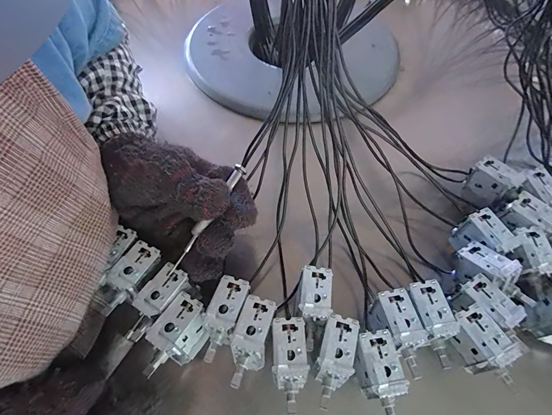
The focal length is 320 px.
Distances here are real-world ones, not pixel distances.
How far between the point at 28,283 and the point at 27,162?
68 mm

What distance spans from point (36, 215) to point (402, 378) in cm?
24.1

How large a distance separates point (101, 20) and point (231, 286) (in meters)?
0.27

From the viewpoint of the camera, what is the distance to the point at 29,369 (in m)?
0.18

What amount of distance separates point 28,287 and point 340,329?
192mm

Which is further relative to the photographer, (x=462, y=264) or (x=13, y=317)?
(x=462, y=264)

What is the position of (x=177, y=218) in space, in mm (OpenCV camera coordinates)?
(-77, 9, 253)

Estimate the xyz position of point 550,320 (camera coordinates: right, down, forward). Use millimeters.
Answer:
(209, 86, 246)

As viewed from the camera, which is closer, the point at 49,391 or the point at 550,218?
the point at 49,391

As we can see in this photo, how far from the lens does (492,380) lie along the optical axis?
1.744ft

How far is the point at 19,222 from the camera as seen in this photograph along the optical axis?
17.8 centimetres

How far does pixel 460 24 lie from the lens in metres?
0.61

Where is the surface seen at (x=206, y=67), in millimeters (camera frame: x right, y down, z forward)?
(-97, -194, 446)

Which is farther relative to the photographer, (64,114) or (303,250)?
(303,250)

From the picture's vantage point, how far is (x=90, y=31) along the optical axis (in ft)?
0.96

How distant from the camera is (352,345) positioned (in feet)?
0.70

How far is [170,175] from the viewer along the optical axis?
238 millimetres

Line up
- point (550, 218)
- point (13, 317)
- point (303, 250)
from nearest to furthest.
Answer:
point (13, 317) → point (550, 218) → point (303, 250)

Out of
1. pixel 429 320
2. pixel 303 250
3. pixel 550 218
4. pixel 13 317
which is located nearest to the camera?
pixel 13 317

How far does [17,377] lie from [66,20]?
0.894 feet

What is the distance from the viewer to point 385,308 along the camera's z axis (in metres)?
0.23

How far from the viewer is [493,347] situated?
20.8 cm

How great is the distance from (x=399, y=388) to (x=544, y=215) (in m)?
0.19
